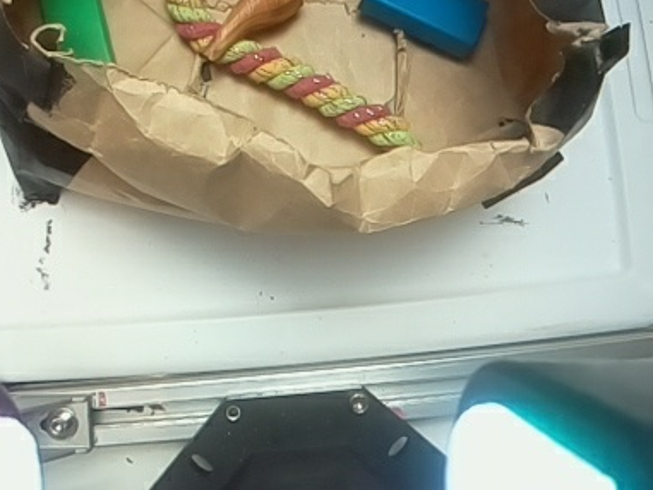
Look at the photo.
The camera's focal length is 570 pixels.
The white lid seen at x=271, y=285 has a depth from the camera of 29.8 cm.
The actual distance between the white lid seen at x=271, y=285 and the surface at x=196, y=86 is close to 11.1 cm.
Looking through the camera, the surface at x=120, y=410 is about 28.9 cm away.
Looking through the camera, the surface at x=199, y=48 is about 27.6 cm away.
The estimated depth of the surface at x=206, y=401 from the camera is 29.5 cm.
